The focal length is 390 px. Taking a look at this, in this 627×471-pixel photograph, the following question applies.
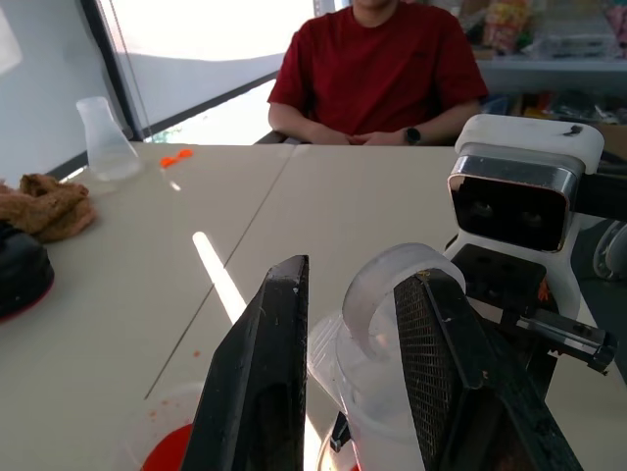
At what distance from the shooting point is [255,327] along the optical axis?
70 millimetres

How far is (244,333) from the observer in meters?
0.070

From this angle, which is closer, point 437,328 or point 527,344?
point 437,328

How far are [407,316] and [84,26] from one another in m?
1.139

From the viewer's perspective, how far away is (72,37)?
89.7 centimetres

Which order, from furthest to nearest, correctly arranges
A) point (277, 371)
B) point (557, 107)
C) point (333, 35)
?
point (557, 107), point (333, 35), point (277, 371)

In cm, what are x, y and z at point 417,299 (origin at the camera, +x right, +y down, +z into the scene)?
(2.2, 1.3, 8.3)

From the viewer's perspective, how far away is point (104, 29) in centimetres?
95.3

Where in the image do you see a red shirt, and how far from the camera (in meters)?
[377, 59], 0.961 meters

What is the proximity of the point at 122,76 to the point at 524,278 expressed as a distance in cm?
115.1

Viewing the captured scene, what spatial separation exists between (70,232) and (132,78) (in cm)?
70.4

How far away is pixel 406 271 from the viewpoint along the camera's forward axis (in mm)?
86

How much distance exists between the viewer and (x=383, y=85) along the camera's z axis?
0.958 m

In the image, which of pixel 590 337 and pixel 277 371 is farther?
pixel 590 337

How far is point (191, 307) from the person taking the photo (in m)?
0.405

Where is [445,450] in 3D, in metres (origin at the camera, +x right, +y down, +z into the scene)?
(0.023, 0.036, 0.065)

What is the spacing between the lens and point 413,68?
94.6cm

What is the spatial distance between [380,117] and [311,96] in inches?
9.46
